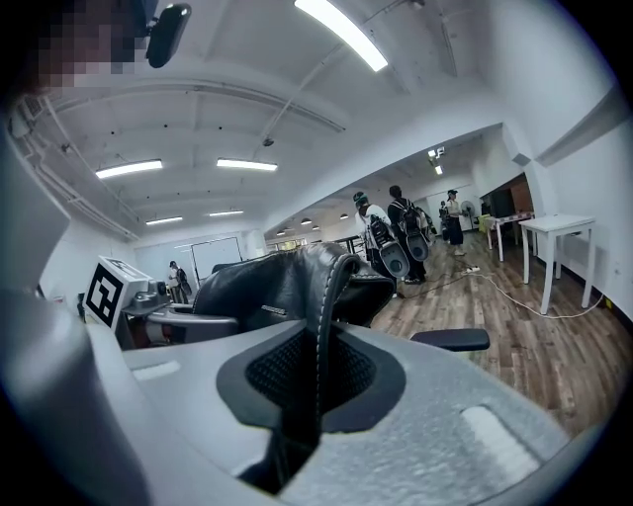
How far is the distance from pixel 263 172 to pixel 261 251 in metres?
2.879

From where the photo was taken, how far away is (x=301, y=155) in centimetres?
363.4

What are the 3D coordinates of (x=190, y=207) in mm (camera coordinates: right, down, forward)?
(-4930, -1609, 4616)

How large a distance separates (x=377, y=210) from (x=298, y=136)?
2.585 meters

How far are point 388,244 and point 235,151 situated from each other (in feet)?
12.522

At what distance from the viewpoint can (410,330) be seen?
47.41 inches

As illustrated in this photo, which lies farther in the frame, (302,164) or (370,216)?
(302,164)

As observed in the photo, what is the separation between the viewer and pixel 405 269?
1.686 meters

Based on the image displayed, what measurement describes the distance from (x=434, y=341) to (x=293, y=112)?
3.239m

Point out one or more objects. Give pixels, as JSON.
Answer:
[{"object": "bag", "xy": [262, 287]}]

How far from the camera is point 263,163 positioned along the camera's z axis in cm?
261.7

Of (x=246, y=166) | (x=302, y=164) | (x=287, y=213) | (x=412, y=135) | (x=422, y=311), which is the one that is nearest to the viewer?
(x=422, y=311)

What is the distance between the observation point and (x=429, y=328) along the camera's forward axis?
1119 mm

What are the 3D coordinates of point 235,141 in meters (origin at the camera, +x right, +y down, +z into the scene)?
(-1.805, -2.354, 2.620)

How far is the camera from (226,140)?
2504 mm

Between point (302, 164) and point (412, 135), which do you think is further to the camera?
point (302, 164)

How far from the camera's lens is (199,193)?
413.0cm

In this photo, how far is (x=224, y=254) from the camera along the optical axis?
3.531m
